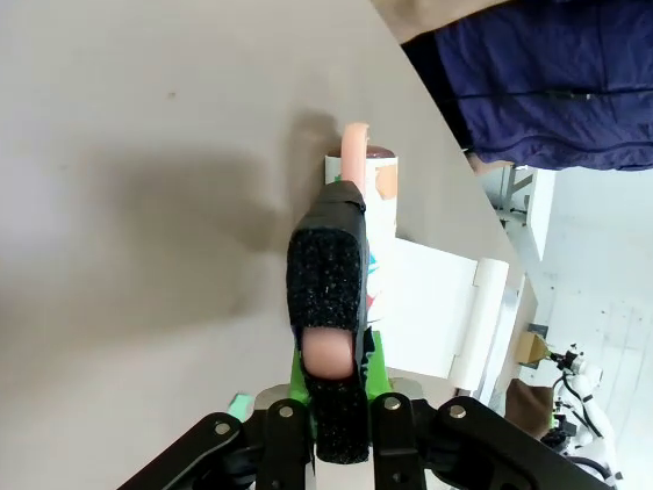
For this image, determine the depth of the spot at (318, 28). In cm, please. 22.9 cm
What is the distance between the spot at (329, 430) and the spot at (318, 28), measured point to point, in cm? 21.7 cm
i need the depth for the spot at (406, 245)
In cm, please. 33.4 cm
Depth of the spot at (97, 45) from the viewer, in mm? 127 mm
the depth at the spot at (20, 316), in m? 0.121 m
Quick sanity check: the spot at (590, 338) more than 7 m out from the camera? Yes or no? no
